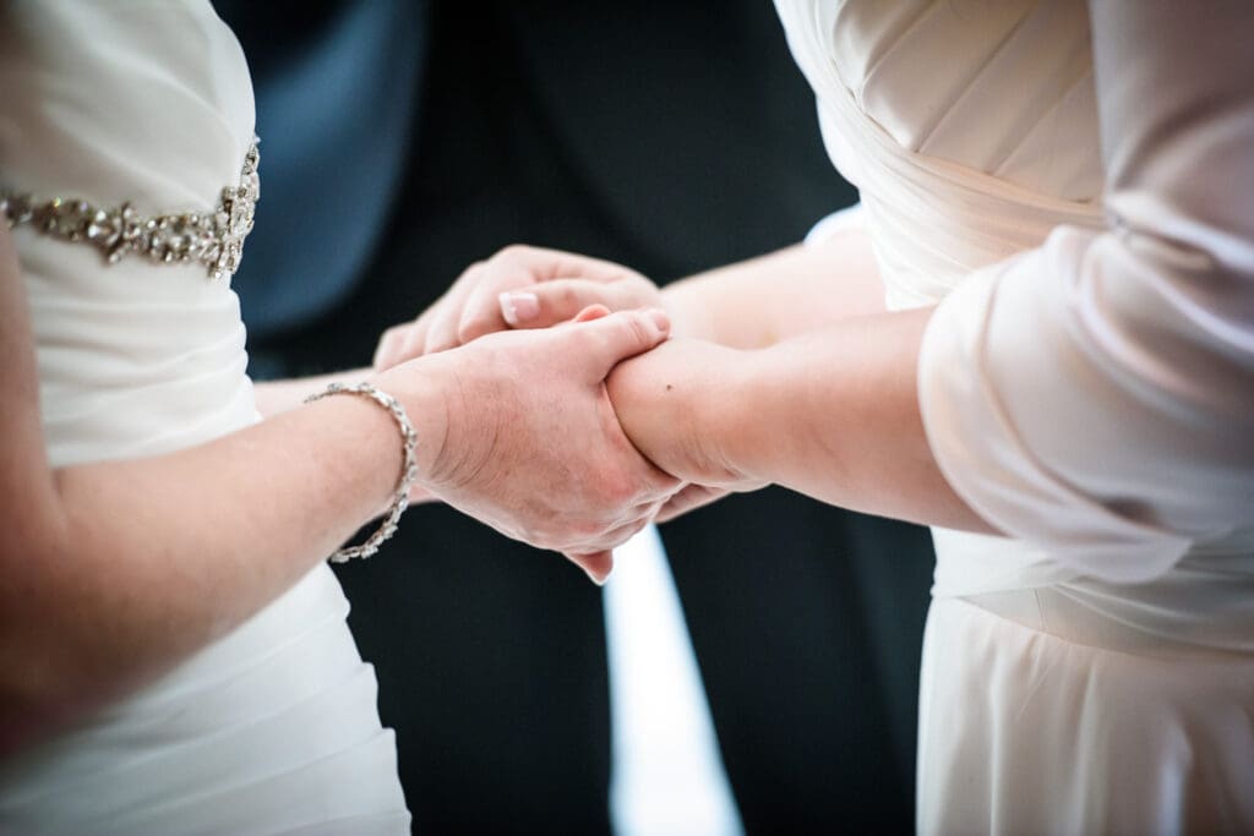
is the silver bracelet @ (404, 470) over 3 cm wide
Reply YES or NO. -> YES
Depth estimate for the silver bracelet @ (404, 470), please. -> 58.7 cm
